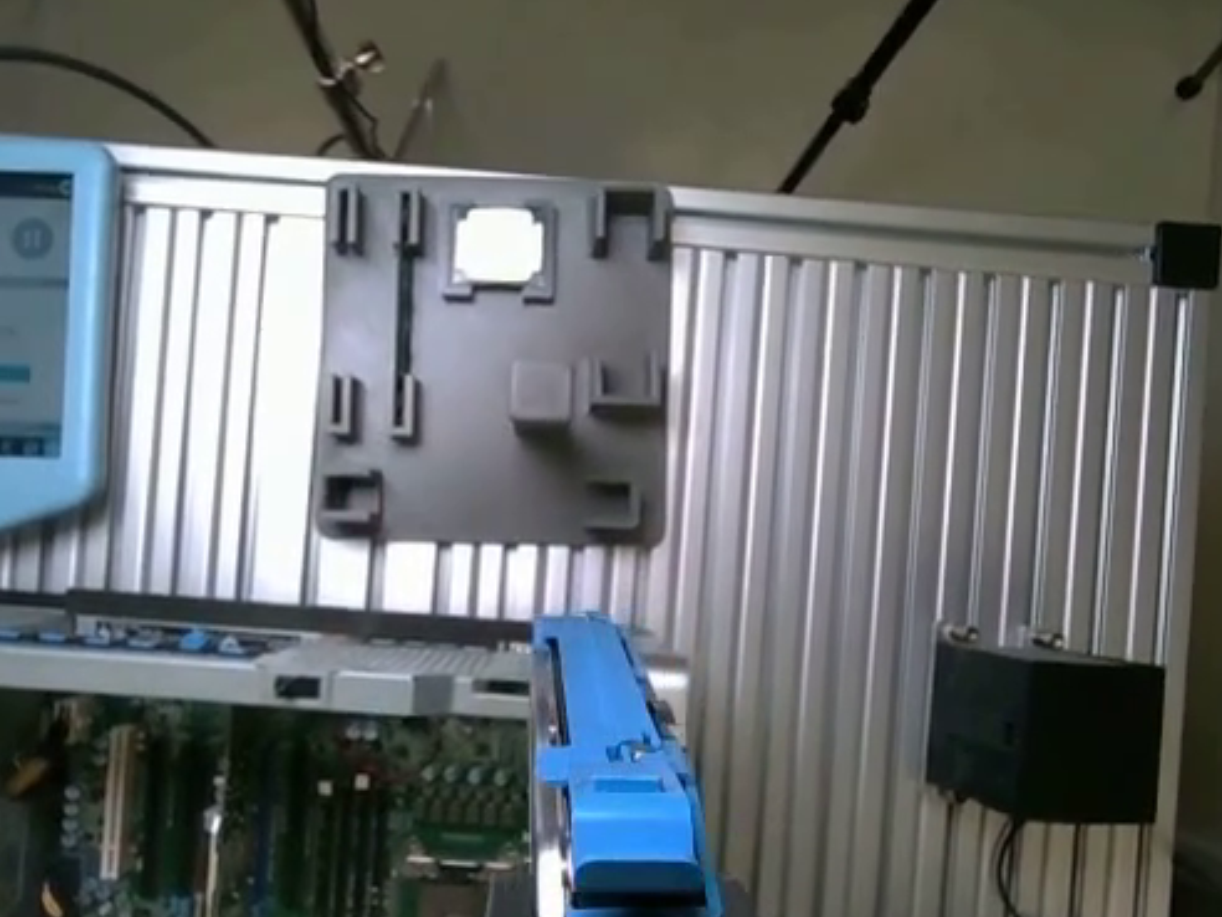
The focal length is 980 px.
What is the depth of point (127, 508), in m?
0.583
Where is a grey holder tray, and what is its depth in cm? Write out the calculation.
Location: (500, 309)
Edges: (488, 540), (498, 180)
Size in the image = sqrt((498 - 488)^2 + (540 - 180)^2) = 360 px
Physical size ≈ 21.5 cm
Distance from the camera = focal length * physical size / size in the image = 980 * 21.5 / 360 = 58.5 cm
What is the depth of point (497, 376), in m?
0.581
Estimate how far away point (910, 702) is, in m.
0.590
